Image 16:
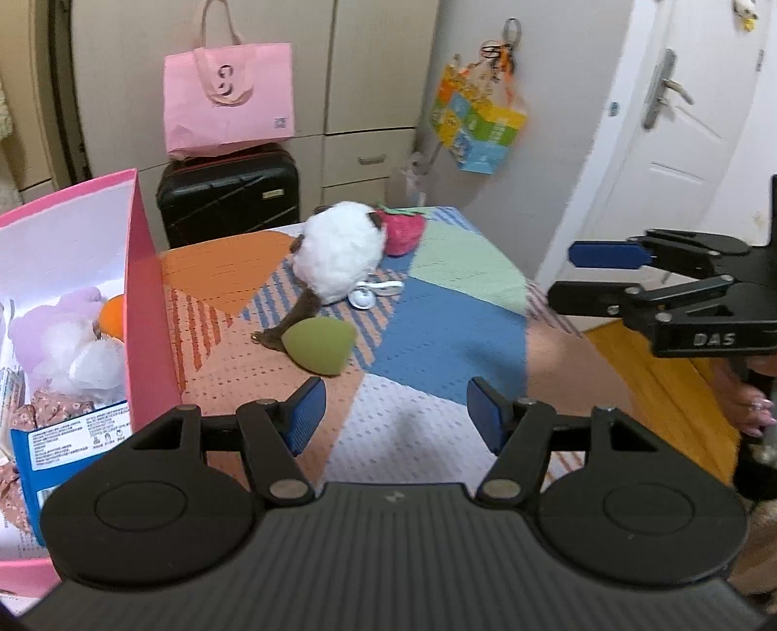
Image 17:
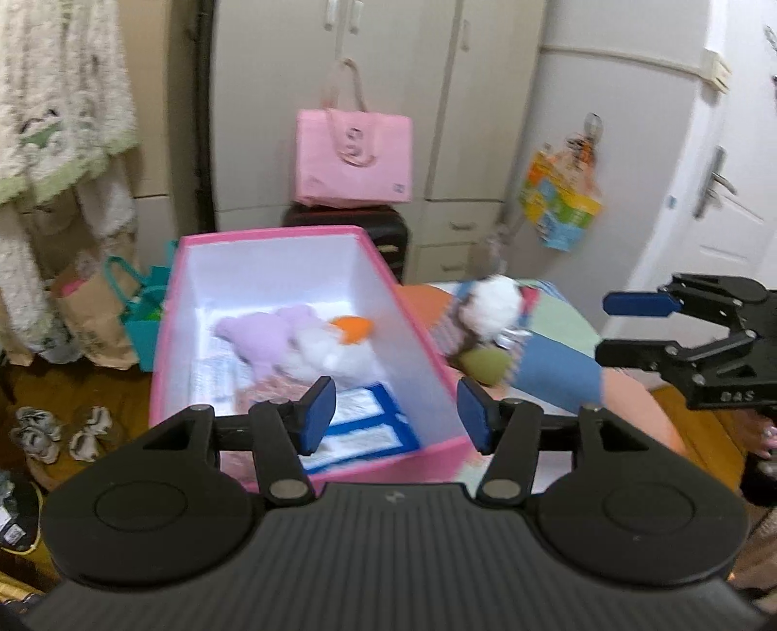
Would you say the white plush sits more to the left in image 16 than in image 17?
yes

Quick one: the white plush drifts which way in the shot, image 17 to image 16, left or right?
left

